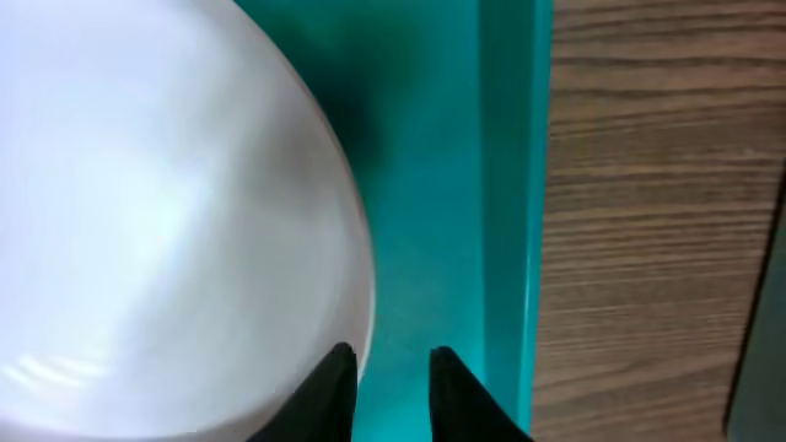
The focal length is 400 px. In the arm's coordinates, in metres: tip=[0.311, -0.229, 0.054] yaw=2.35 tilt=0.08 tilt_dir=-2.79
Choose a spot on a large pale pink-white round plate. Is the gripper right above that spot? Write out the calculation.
Large pale pink-white round plate: at (187, 271)
Where the gripper would land: (388, 258)
Error right in the picture ≈ -0.070 m
Error up in the picture ≈ -0.001 m
Picture right, in the arm's axes = (cos(yaw), sin(yaw)) = (cos(2.35), sin(2.35)) = (-0.703, 0.711)
Picture up, in the arm's axes = (-sin(yaw), cos(yaw)) = (-0.711, -0.703)
Move = error right * picture right + error up * picture up = -0.070 * (-0.703, 0.711) + (-0.001) * (-0.711, -0.703) = (0.050, -0.049) m
New position = tip + move = (0.311, -0.229) + (0.050, -0.049) = (0.361, -0.278) m
Length of the move = sqrt(0.050^2 + (-0.049)^2) = 0.070 m
Lined up (within 0.02 m)? 0.070 >= 0.02, so no
